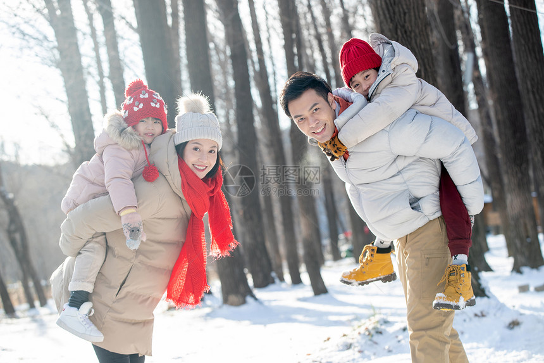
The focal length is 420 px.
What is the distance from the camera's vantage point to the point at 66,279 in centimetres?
248

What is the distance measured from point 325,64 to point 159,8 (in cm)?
761

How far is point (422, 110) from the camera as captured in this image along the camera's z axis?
7.76 ft

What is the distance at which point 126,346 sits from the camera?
2.43 m

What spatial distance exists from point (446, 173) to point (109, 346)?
217 cm

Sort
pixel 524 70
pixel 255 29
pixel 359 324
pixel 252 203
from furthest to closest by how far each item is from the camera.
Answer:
pixel 255 29 > pixel 252 203 > pixel 524 70 > pixel 359 324

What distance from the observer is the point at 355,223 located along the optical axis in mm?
13562

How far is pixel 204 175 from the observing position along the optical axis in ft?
8.84

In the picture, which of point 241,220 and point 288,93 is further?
point 241,220

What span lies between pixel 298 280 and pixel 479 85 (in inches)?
330

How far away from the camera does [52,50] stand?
32.6 feet

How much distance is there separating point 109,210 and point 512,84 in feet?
28.5

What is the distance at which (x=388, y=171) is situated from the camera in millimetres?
2365

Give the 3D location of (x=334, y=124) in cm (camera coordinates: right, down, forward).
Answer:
(38, -34, 252)

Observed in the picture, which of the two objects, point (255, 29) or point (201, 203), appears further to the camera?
point (255, 29)

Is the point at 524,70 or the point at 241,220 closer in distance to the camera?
the point at 524,70

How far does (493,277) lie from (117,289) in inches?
311

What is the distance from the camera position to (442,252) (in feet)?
7.81

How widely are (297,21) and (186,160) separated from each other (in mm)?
8065

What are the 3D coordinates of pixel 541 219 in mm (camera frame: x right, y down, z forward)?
(8735, 1232, 13547)

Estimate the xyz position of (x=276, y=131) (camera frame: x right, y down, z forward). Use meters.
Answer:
(0.13, -1.41, 11.79)

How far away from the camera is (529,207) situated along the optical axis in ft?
27.6

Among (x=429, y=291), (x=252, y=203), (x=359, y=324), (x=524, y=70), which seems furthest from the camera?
(x=252, y=203)
